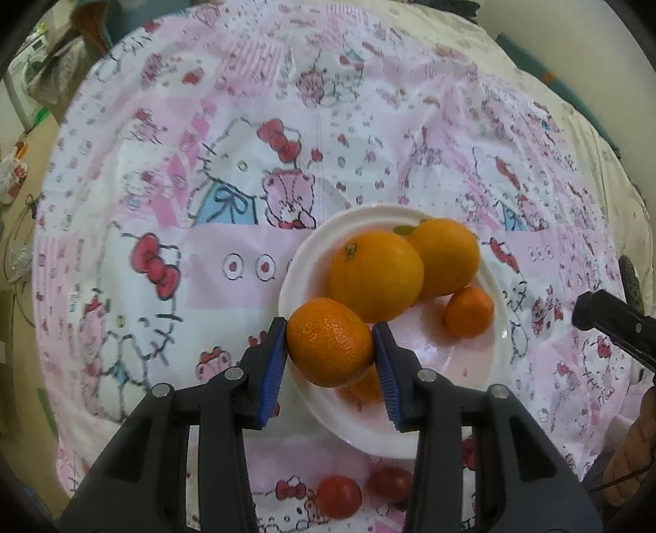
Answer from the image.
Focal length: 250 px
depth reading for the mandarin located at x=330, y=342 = 9.7 centimetres
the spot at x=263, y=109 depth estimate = 23.4 centimetres
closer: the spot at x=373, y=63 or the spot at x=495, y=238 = the spot at x=495, y=238
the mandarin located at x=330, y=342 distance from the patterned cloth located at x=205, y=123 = 24.2 centimetres
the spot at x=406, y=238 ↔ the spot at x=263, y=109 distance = 20.5 centimetres
